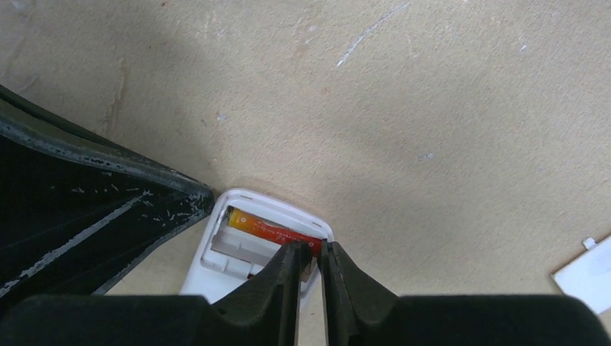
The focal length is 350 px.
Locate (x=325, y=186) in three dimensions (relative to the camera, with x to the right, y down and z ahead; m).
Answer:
(0.009, 0.006, 0.158)

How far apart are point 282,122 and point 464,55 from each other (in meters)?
0.080

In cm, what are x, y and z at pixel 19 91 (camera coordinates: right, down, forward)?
(-11.5, -3.3, 14.4)

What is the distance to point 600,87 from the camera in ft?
0.485

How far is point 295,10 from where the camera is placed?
138mm

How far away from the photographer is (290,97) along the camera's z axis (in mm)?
147

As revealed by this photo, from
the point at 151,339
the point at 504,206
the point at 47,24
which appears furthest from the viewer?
the point at 504,206

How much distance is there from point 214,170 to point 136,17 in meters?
0.066

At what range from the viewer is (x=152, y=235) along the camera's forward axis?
128mm

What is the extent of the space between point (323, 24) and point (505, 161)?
10.1 cm

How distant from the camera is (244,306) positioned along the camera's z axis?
76 mm

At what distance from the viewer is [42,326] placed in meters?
0.032

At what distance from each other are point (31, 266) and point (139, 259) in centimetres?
3.4

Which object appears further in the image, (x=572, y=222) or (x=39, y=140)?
(x=572, y=222)

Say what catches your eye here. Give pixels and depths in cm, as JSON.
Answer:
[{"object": "white cover", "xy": [608, 266], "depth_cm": 16.7}, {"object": "battery", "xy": [269, 227], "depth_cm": 14.9}, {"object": "remote control", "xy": [213, 268], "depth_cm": 14.9}]

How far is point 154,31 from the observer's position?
0.455ft

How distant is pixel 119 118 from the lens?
14.7 centimetres

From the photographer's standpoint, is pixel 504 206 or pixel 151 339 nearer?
pixel 151 339
